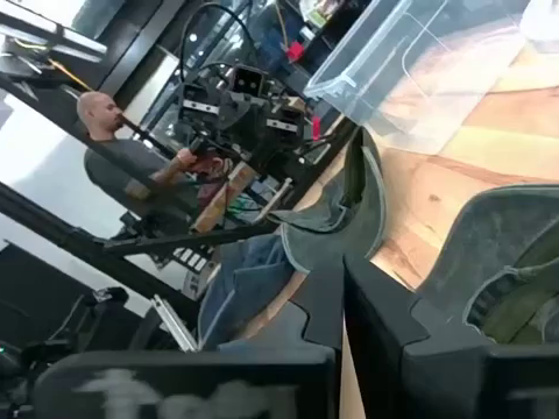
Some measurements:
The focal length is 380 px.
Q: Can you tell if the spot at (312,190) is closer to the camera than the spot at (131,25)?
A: Yes
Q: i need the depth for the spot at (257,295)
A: 54.8 cm
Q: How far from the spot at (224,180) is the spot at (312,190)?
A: 122.8 cm
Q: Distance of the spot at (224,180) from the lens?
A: 191.1 cm
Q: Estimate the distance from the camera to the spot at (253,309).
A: 56.3 cm
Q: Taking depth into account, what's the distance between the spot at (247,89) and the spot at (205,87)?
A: 6.2 cm
